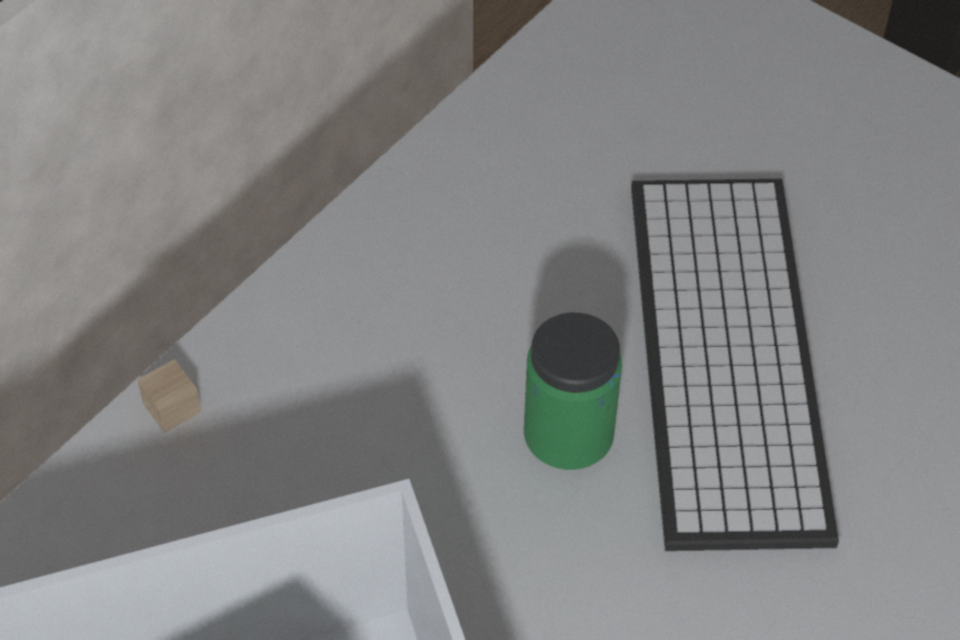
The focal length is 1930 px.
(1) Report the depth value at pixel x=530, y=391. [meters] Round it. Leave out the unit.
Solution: 1.4
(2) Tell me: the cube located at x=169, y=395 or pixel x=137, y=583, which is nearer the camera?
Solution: pixel x=137, y=583
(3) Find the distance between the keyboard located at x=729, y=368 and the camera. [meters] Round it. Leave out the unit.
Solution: 1.5
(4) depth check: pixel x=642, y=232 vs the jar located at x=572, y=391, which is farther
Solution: pixel x=642, y=232
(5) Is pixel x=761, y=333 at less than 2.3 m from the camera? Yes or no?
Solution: yes
